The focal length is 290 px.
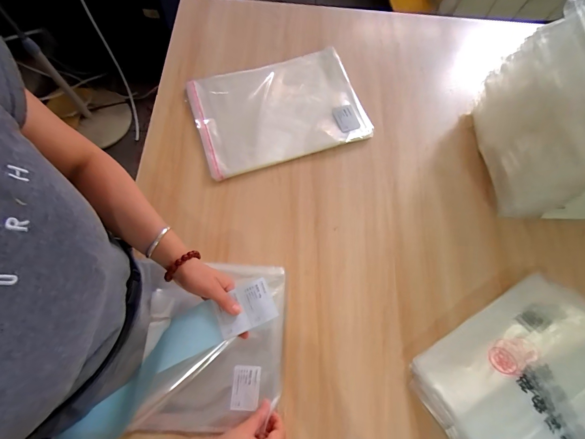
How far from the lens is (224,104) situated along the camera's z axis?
62.6 cm

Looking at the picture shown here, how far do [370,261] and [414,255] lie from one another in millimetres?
85

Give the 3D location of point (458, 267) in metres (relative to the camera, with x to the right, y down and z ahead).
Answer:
(0.299, 0.087, 0.524)

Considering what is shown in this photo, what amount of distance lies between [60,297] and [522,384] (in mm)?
587

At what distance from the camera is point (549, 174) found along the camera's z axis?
1.563 ft

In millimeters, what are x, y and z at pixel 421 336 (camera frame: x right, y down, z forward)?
(210, 191, 472)

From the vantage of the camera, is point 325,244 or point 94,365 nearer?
point 94,365

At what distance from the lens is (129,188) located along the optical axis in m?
0.400

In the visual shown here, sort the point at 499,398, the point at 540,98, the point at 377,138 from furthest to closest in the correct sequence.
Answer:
the point at 377,138 → the point at 540,98 → the point at 499,398

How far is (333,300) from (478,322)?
0.240 metres

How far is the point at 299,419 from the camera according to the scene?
432mm

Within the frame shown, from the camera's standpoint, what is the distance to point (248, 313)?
1.352 ft

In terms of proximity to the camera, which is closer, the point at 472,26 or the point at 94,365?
the point at 94,365

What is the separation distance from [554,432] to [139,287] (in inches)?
25.21

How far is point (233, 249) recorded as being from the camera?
1.707 ft

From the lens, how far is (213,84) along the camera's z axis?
0.645 m

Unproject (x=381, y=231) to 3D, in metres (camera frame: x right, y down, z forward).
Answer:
(0.167, 0.022, 0.544)

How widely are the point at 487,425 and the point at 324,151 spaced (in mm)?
517

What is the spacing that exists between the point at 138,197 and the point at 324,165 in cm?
34.6

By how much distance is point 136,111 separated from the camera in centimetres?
159.7

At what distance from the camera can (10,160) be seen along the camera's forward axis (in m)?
0.209

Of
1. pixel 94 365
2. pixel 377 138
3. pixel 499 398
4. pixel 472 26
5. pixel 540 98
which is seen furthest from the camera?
pixel 472 26
